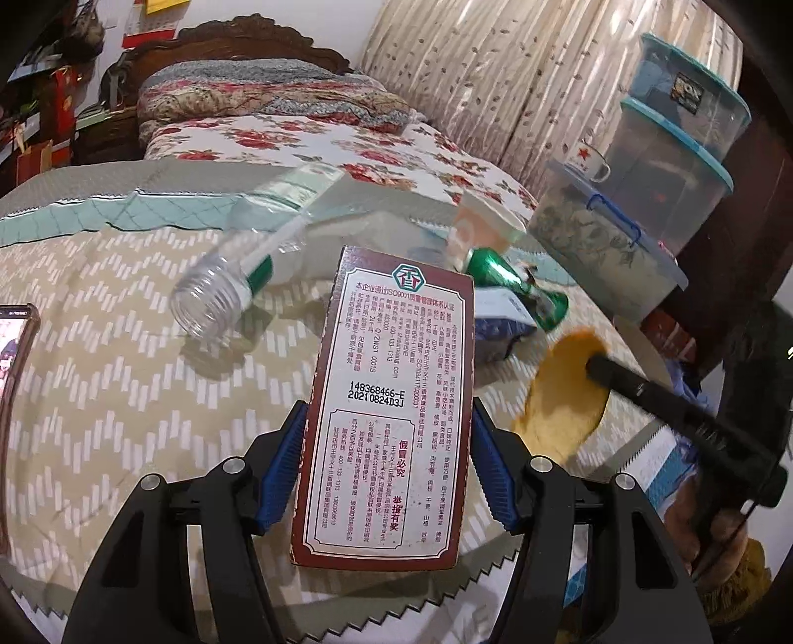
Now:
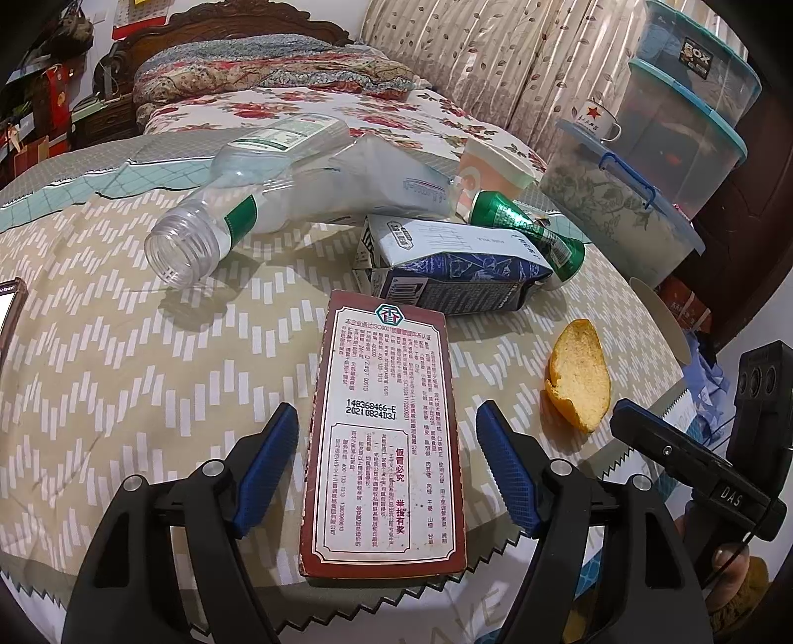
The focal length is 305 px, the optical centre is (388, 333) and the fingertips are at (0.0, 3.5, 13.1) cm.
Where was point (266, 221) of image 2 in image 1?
[280, 276]
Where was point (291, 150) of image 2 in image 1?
[304, 210]
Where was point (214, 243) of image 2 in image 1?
[236, 300]
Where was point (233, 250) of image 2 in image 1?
[252, 304]
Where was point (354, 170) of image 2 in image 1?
[362, 238]
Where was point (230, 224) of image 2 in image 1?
[250, 281]
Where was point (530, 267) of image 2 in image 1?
[517, 326]
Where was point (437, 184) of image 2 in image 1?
[436, 248]
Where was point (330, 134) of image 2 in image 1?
[337, 189]
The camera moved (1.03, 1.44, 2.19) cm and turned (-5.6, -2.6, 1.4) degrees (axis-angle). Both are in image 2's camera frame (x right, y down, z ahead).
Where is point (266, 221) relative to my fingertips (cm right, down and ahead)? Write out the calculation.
In image 1: (280, 276)
Lens distortion: too large to triangulate
Depth ≈ 16.3 cm
Right of the camera ≈ -7.3 cm
Down from the camera ≈ -6.7 cm
Offset = (right, down, depth) - fingertips = (-7.3, -6.7, 16.3) - (0.0, 3.5, 13.1) = (-7.3, -10.2, 3.2) cm
Between the fingers? no
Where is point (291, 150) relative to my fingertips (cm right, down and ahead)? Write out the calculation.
In image 1: (304, 210)
Lens distortion: too large to triangulate
Depth ≈ 15.3 cm
Right of the camera ≈ -5.9 cm
Down from the camera ≈ -11.0 cm
Offset = (right, down, depth) - fingertips = (-5.9, -11.0, 15.3) - (0.0, 3.5, 13.1) = (-5.9, -14.5, 2.2) cm
Between the fingers? no
